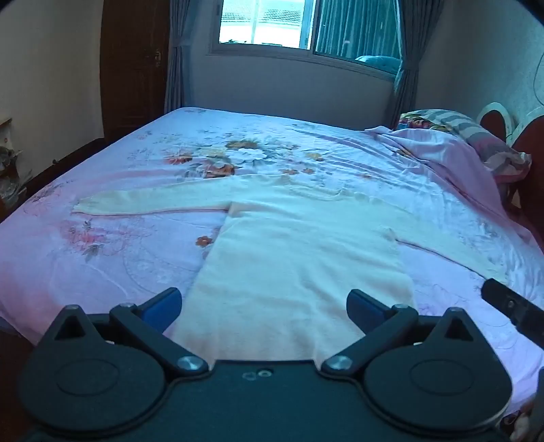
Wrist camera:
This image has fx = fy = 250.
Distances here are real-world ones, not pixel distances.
[INFO] distance between the spot at pixel (308,66) and the spot at pixel (122,356): 7ft
[INFO] distance between the spot at pixel (233,255) and the spot at pixel (64,129): 8ft
[INFO] distance between the spot at pixel (143,116) and the spot at pixel (370,107): 7ft
[INFO] the spot at pixel (233,255) or the spot at pixel (105,333) nearer camera: the spot at pixel (105,333)
